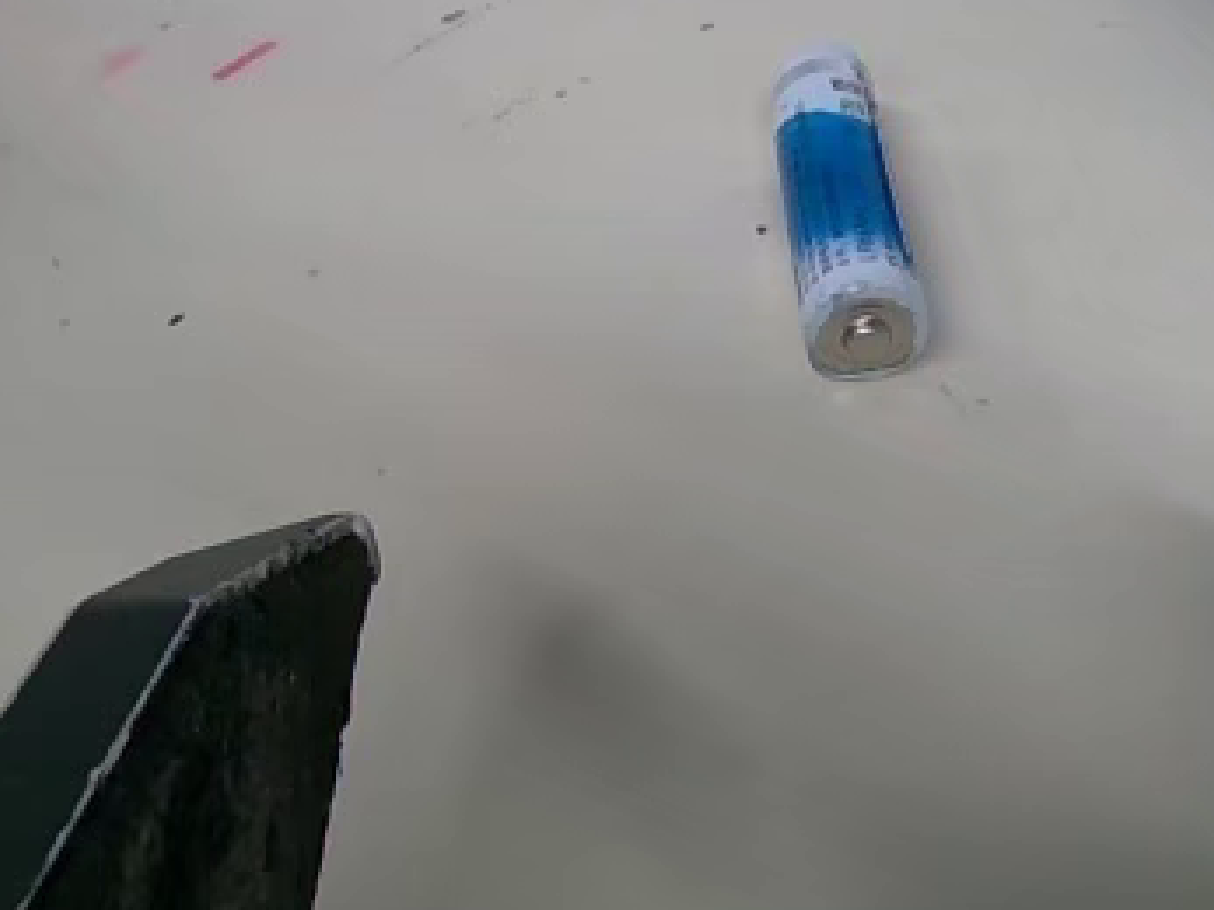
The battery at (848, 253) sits 15.1 cm from the camera.
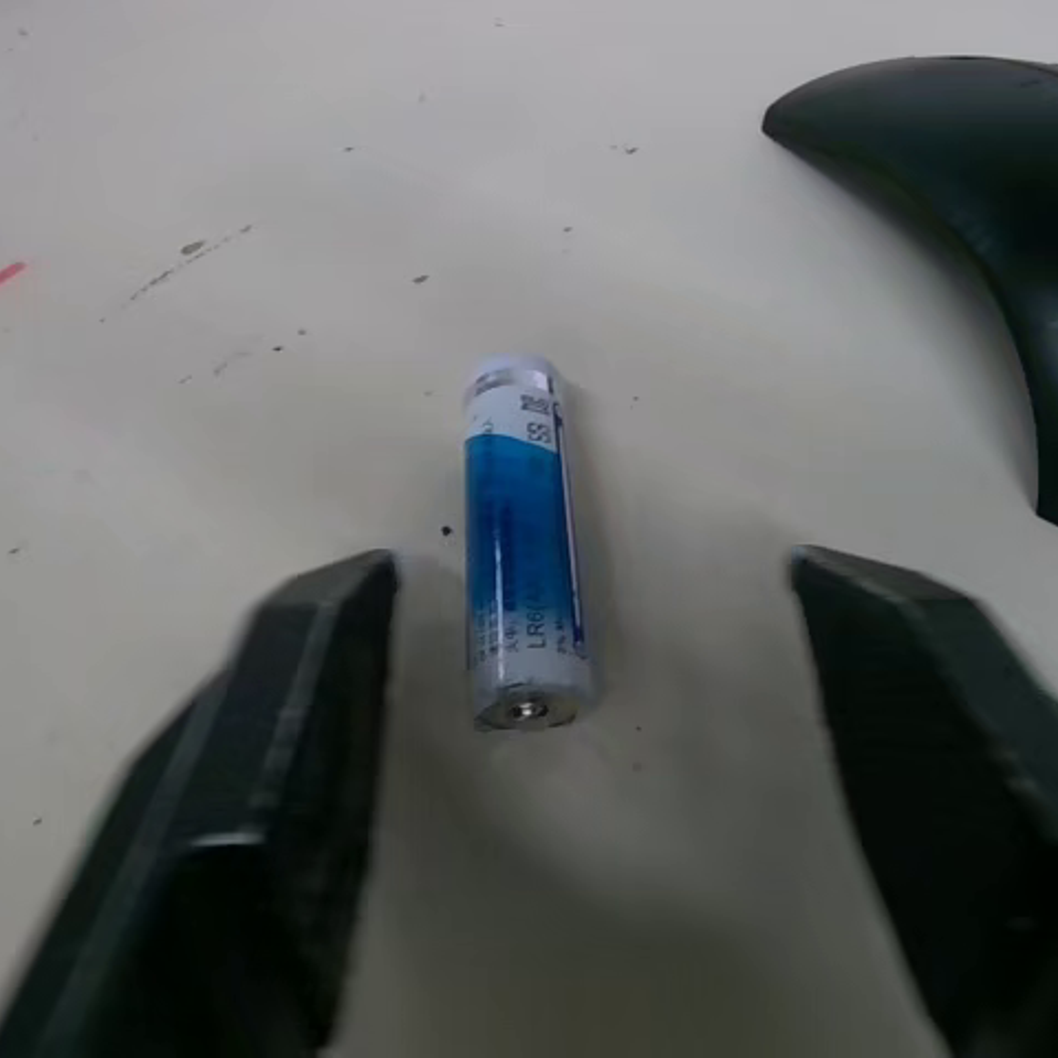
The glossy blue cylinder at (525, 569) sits 9.9 cm from the camera.
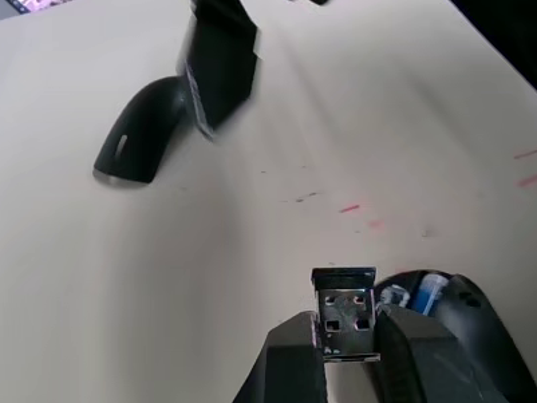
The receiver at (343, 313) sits 10.3 cm from the camera.
